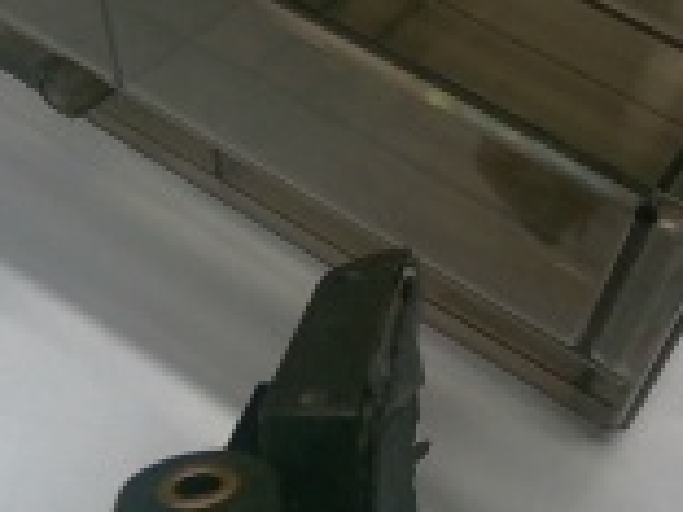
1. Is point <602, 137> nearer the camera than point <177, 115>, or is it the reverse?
point <602, 137>
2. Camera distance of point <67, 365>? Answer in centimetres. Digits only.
15.5
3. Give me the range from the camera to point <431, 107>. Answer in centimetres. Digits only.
11.1
